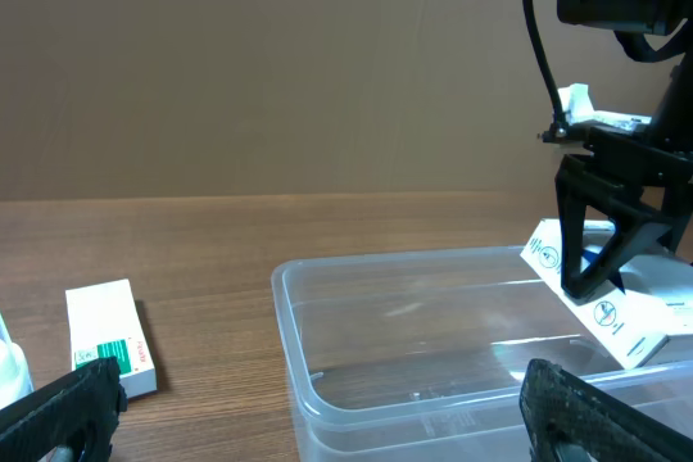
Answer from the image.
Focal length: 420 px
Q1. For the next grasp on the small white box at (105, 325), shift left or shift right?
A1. left

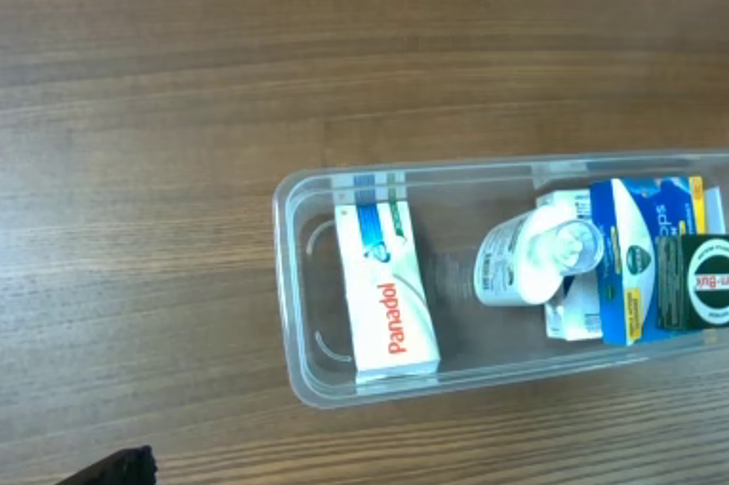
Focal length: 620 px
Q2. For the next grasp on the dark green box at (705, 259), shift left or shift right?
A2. right

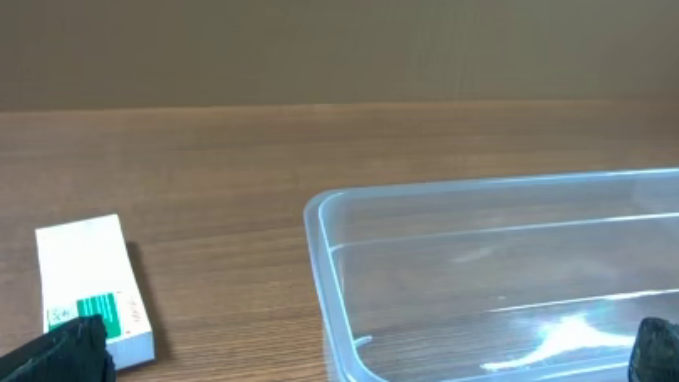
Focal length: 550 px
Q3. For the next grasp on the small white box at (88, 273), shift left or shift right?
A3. left

